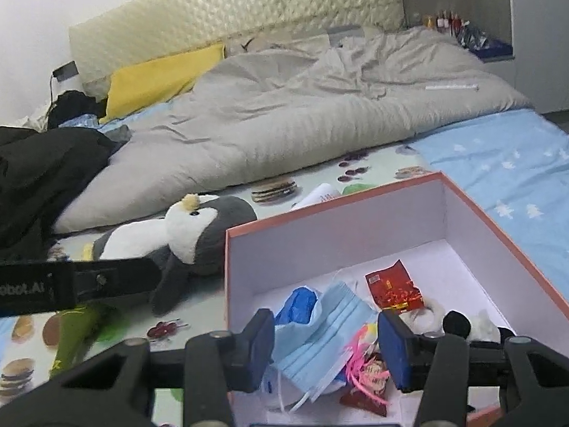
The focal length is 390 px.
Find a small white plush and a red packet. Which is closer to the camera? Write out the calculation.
Small white plush: pixel (477, 326), depth ≈ 37.6 cm
Red packet: pixel (393, 292), depth ≈ 48.6 cm
Compare the depths: 37.6 < 48.6
Closer to the camera: small white plush
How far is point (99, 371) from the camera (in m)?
0.073
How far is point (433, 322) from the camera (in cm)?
45.6
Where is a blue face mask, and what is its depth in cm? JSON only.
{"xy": [319, 326], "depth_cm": 42.3}
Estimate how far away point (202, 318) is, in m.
0.547
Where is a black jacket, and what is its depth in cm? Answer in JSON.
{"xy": [29, 183], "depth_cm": 75.8}
